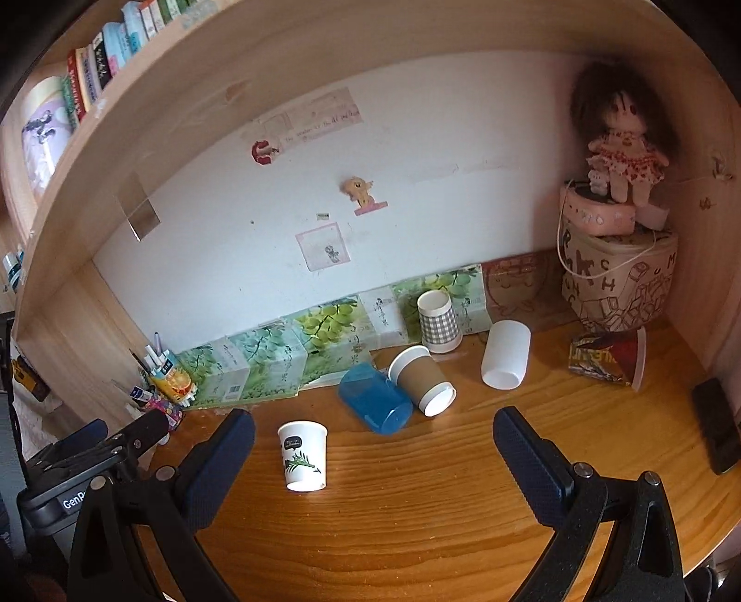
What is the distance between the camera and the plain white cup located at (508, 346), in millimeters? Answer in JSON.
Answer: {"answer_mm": 361}
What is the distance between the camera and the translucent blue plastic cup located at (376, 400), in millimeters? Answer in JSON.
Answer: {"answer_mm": 374}
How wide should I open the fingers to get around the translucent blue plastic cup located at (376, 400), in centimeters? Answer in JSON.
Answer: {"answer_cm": 6.5}
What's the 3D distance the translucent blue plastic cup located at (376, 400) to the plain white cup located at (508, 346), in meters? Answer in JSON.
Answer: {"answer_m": 0.194}
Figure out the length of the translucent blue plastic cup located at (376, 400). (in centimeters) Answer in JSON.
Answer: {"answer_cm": 11.0}
